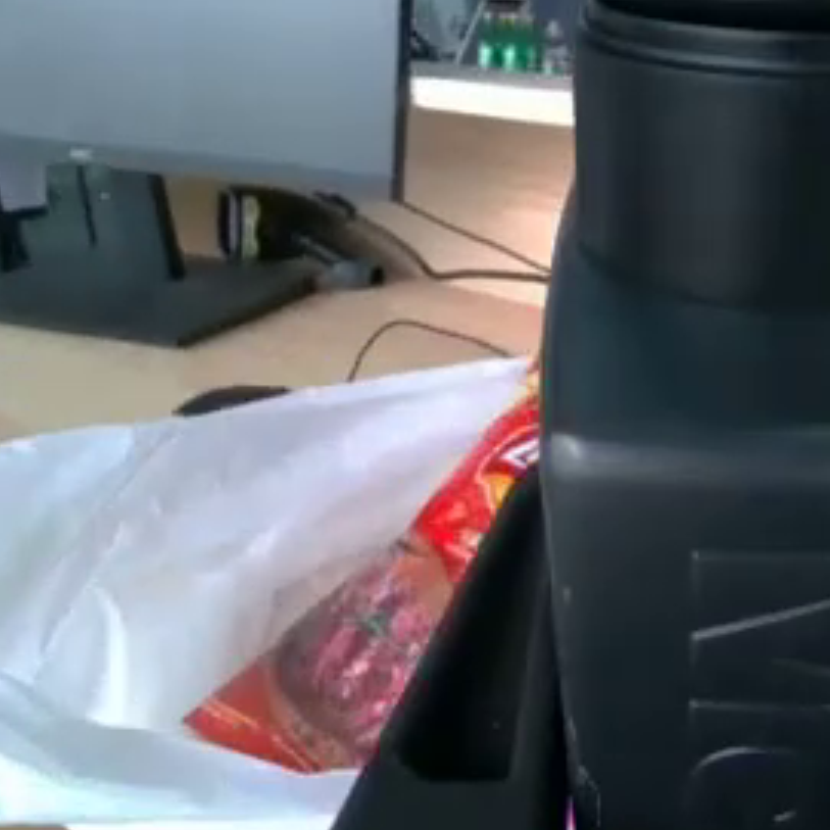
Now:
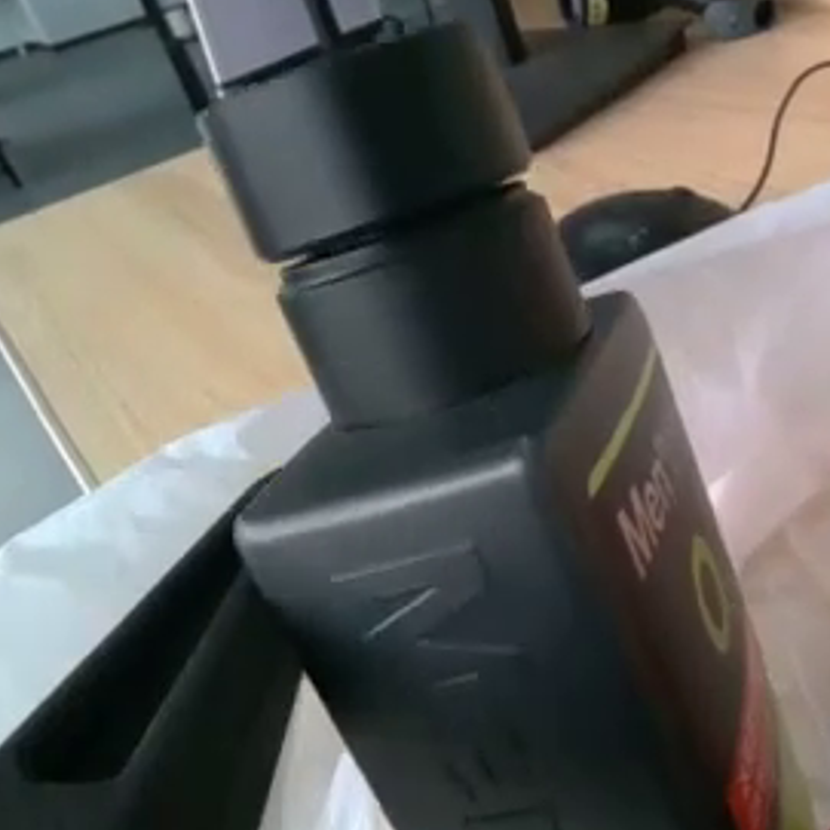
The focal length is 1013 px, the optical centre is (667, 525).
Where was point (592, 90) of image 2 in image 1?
[231, 308]
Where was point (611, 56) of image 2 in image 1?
[256, 285]
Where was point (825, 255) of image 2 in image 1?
[320, 426]
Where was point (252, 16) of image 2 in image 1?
out of view
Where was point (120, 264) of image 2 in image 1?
out of view
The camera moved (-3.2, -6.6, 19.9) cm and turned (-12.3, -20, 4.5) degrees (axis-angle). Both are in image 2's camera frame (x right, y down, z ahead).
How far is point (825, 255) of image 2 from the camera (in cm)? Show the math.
Same point in image 1: (320, 426)
Lens distortion: small
With the camera's turn undone = (320, 426) rotated by (12.3, 20, -4.5) degrees = (666, 223)
Disparity in x = 666 - 825 = -159 px
Pixels from centre = 666 - 667 = -1 px
Depth = (focal length · move right - pixels from centre · move ahead) / disparity = (1013 · (-3.2) - (-1) · 19.9) / (-159) = (-3241.6 - (-19.9)) / (-159) = -3221.7 / (-159) = 20.3 cm
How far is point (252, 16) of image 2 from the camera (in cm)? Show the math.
Same point in image 1: out of view, so can't triangulate
Depth ≈ 98.6 cm
